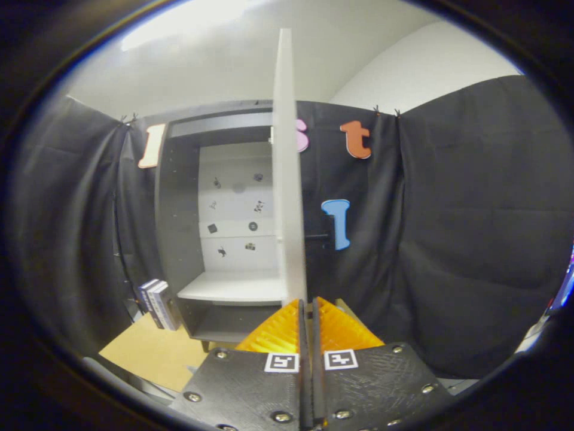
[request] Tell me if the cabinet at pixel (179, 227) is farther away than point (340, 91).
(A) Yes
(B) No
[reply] B
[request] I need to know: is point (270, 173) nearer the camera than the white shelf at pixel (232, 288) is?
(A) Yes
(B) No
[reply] B
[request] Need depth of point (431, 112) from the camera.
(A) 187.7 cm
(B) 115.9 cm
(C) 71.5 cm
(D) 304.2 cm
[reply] C
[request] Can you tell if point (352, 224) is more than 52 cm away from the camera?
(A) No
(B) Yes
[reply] B
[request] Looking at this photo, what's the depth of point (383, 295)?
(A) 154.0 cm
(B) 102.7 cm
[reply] B
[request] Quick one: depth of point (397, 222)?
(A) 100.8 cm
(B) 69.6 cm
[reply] A
